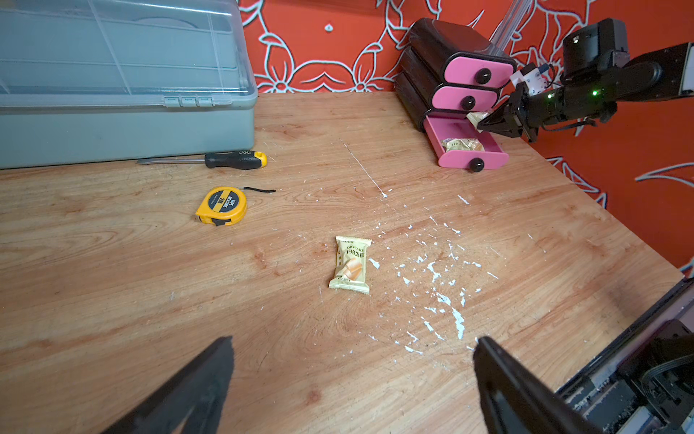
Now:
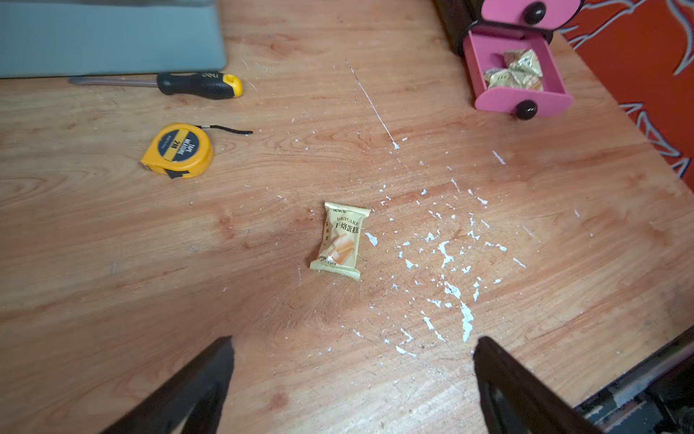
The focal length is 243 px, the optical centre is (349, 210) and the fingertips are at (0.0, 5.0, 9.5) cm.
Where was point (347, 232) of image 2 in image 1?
[355, 256]
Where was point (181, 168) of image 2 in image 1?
[226, 217]
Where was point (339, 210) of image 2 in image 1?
[348, 241]
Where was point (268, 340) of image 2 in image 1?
[300, 346]
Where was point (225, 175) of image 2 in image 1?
[256, 222]
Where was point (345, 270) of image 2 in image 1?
[358, 286]
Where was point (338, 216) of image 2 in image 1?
[347, 245]
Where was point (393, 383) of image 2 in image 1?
[407, 376]
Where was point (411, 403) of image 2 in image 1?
[424, 392]
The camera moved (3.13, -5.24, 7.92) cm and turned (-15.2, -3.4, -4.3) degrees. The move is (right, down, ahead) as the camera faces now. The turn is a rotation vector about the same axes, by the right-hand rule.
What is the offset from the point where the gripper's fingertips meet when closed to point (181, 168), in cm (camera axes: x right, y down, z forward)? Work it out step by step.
Match in image 1: (226, 217)
Lens distortion: small
Without the rotation = (226, 217) rotated by (15.2, 3.4, 4.3) degrees = (242, 143)
Parallax in x = 242 - 181 = 61 px
Pixels from centre = 242 - 349 = -107 px
Depth = (focal length · move right - pixels from centre · move ahead) / parallax = (243 · 3.13 - (-107) · 7.92) / 61 = (760.59 - (-847.44)) / 61 = 1608.03 / 61 = 26.4 cm
Right of the camera ≈ -18.3 cm
Down from the camera ≈ -4.2 cm
Offset = (right, down, depth) - fingertips = (-18.3, -4.2, 26.4) - (0.0, 5.0, 9.5) = (-18.3, -9.2, 16.9) cm
Between the fingers? no
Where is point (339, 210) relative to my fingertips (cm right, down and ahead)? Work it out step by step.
Match in image 1: (348, 241)
Lens distortion: small, but non-square pixels can throw off triangulation
Estimated depth ≈ 27.9 cm
Right of the camera = (x - centre x) · depth / focal length = (339 - 349) · 27.9 / 243 = -1.1 cm
Down from the camera = (y - centre y) · depth / focal length = (210 - 210) · 27.9 / 243 = 0.0 cm
Offset = (right, down, depth) - fingertips = (-1.1, 0.0, 27.9) - (0.0, 5.0, 9.5) = (-1.1, -5.0, 18.4) cm
Between the fingers? no
